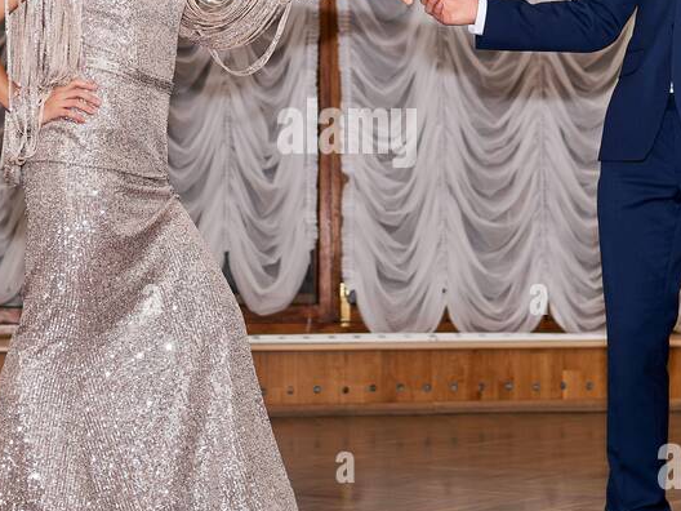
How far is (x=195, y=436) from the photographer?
361cm

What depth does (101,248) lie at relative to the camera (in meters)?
3.61

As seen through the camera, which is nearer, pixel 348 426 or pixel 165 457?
pixel 165 457

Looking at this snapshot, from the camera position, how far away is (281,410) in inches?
270

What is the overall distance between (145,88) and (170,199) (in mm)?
244

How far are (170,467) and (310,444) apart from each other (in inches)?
97.1

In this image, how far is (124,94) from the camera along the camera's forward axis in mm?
3660

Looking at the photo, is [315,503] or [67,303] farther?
[315,503]

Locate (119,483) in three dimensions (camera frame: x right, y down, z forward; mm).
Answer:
(-446, 458, 3561)

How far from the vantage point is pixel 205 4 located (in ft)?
12.6

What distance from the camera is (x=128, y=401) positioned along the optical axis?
359cm

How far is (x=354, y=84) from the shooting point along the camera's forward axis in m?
7.23

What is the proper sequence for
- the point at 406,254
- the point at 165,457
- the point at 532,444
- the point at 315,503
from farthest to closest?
1. the point at 406,254
2. the point at 532,444
3. the point at 315,503
4. the point at 165,457

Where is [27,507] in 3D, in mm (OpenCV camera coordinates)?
(-621, 500, 3509)

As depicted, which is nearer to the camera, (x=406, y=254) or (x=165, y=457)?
(x=165, y=457)

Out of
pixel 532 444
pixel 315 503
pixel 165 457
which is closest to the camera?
pixel 165 457

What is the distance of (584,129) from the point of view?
24.0 feet

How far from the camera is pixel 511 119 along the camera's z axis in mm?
7287

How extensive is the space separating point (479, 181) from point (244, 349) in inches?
145

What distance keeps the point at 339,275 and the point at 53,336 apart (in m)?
3.82

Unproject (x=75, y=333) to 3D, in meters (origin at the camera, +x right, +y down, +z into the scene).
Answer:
(-0.54, 0.16, 3.60)

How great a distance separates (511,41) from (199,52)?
3.53 meters

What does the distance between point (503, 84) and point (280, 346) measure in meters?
1.47
